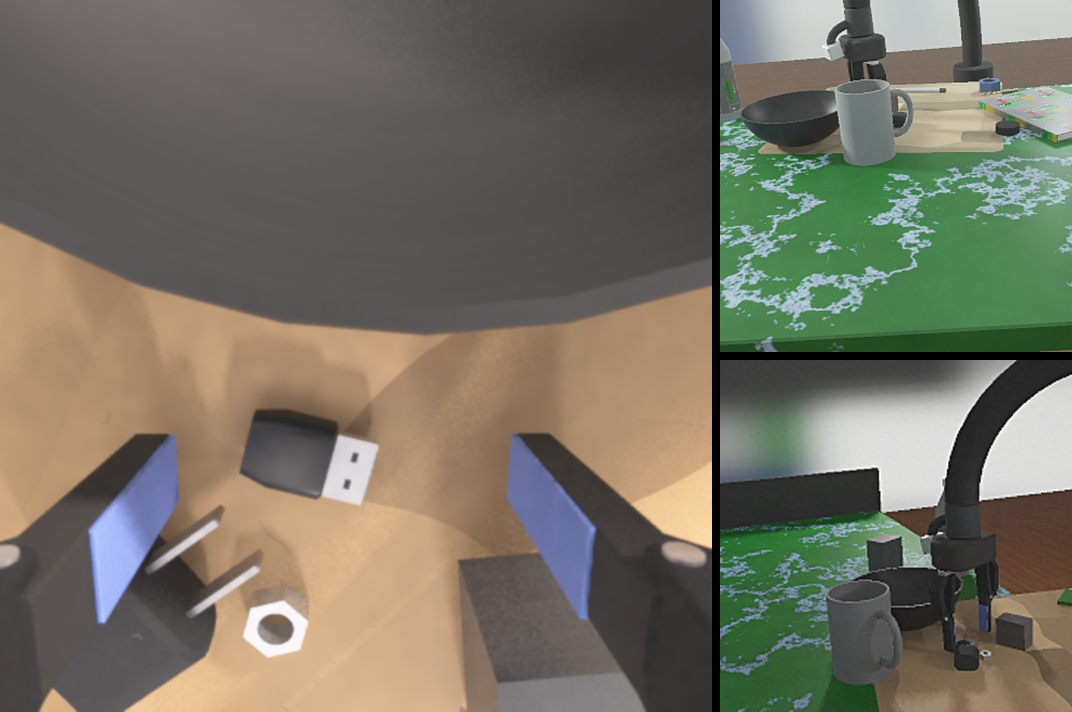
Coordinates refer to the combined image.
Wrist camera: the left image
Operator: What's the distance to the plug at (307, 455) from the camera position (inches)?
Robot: 4.7
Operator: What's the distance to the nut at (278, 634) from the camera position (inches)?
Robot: 5.3
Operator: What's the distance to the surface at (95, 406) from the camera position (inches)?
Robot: 4.9
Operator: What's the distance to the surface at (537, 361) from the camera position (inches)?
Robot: 4.9
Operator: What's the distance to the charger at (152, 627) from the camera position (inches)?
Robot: 4.5
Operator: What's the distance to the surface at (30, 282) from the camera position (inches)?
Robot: 4.7
